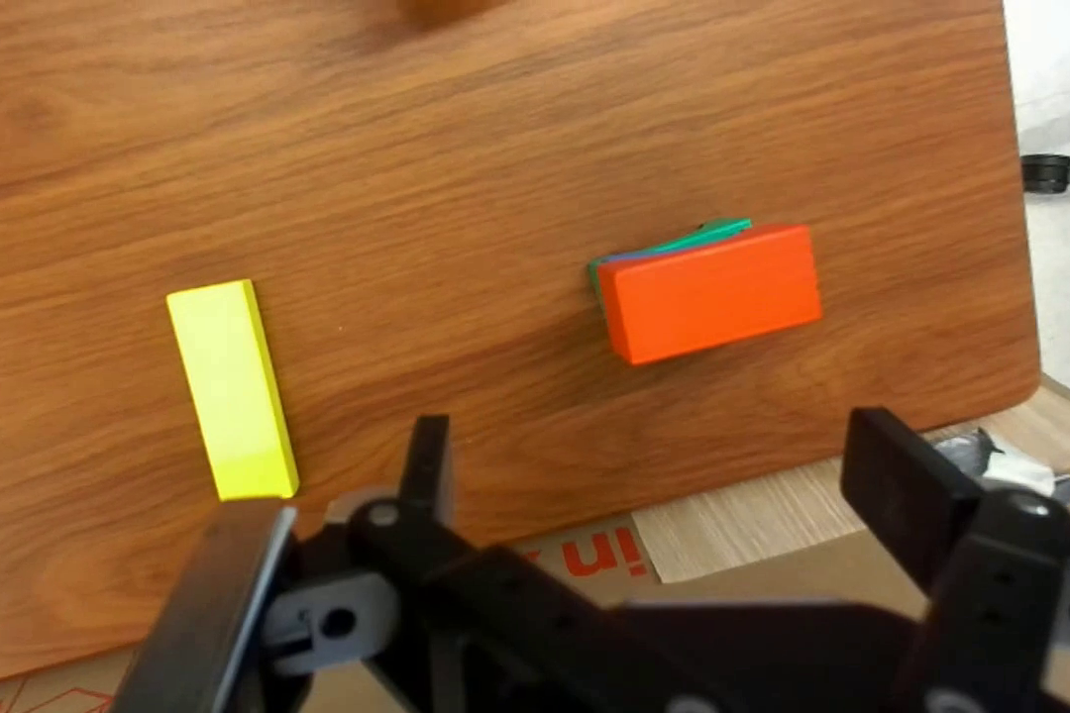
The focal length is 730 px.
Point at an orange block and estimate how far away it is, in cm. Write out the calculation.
Pixel: (710, 295)
Edge pixels: (608, 316), (814, 269)
Span in pixels = sqrt((814 - 608)**2 + (316 - 269)**2) = 211 px
Real span ~ 7.3 cm
Distance from the camera = focal length * real span / span in pixels = 730 * 7.3 / 211 = 25.3 cm
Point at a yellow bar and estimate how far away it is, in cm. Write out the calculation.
Pixel: (213, 310)
Edge pixels: (194, 404), (275, 384)
Span in pixels = sqrt((275 - 194)**2 + (404 - 384)**2) = 83 px
Real span ~ 3.2 cm
Distance from the camera = focal length * real span / span in pixels = 730 * 3.2 / 83 = 28.1 cm
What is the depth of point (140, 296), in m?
0.297
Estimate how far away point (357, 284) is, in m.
0.303
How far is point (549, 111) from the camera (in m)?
0.295
